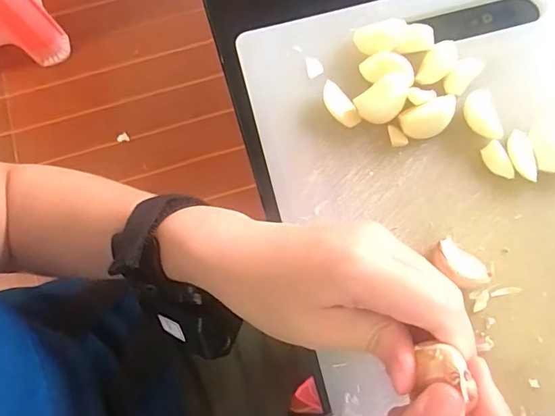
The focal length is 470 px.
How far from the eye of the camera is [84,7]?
4.112 ft

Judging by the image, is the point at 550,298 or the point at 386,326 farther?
the point at 550,298

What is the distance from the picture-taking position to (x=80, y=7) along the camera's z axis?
125.2 centimetres

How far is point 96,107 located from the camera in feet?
3.976

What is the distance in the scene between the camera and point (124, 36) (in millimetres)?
1216

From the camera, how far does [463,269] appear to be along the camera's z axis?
9.47 inches

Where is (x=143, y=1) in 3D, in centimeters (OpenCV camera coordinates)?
(-35.2, -54.7, 124.9)

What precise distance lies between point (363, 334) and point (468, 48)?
0.191m

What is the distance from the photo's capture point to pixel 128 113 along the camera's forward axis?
3.955 ft

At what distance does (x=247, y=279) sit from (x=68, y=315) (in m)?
0.217

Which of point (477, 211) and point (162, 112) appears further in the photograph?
point (162, 112)

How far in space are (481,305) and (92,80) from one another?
1.181 metres

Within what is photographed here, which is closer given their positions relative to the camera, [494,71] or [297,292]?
[297,292]

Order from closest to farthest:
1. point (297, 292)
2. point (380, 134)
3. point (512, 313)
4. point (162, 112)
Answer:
point (297, 292) < point (512, 313) < point (380, 134) < point (162, 112)

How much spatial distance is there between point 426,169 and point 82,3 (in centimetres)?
126.8

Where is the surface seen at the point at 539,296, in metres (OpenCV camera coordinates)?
(0.141, 0.048, 0.244)

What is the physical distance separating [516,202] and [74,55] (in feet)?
3.978

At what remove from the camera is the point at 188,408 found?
401 millimetres

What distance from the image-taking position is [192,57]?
3.855ft

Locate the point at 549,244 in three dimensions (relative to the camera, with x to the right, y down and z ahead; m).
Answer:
(0.150, 0.020, 0.251)

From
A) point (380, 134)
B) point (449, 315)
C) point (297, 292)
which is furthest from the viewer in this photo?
point (380, 134)

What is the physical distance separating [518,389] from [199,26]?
115.0 cm

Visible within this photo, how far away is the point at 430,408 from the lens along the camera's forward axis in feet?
0.537
